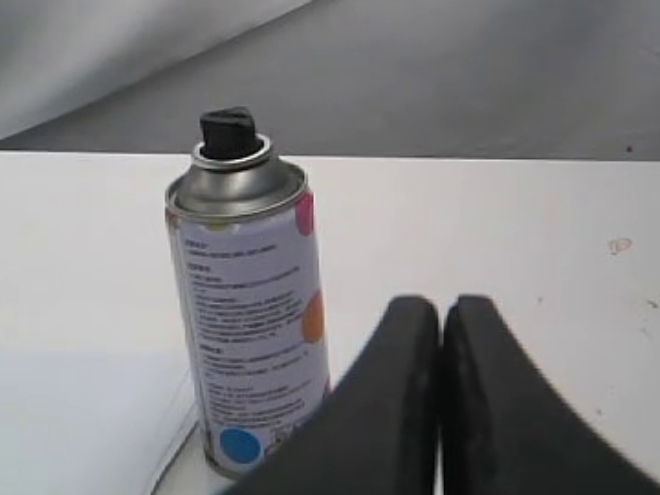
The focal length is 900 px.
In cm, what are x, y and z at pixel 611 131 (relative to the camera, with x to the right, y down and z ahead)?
(31.0, -12.7, 96.8)

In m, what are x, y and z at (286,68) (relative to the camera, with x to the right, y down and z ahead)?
(-0.048, -0.199, 1.001)

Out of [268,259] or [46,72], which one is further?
[46,72]

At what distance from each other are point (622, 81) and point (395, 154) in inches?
10.55

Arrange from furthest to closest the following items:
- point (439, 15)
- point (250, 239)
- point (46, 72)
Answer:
1. point (46, 72)
2. point (439, 15)
3. point (250, 239)

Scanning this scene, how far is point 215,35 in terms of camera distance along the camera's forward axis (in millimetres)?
986

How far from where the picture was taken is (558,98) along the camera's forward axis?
963 millimetres

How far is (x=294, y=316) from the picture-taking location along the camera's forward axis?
1.264 feet

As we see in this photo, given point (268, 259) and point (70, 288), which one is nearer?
point (268, 259)

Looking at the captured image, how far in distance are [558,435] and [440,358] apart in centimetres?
2.3

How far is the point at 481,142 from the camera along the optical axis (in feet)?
3.302

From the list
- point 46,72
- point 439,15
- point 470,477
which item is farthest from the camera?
point 46,72

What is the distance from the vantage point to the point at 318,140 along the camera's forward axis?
103.9 centimetres

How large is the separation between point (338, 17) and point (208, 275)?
25.49 inches

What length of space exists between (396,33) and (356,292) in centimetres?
49.3

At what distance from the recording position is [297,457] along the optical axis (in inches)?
3.13

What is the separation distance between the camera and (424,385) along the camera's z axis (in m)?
0.094

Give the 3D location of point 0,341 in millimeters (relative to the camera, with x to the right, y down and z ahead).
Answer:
(-179, 50, 532)

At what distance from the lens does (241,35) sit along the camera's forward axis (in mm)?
990

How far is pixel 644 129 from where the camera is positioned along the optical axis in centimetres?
95.8

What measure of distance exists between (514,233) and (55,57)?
2.099 feet

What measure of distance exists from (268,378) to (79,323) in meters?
0.189

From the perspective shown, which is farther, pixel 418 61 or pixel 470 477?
pixel 418 61
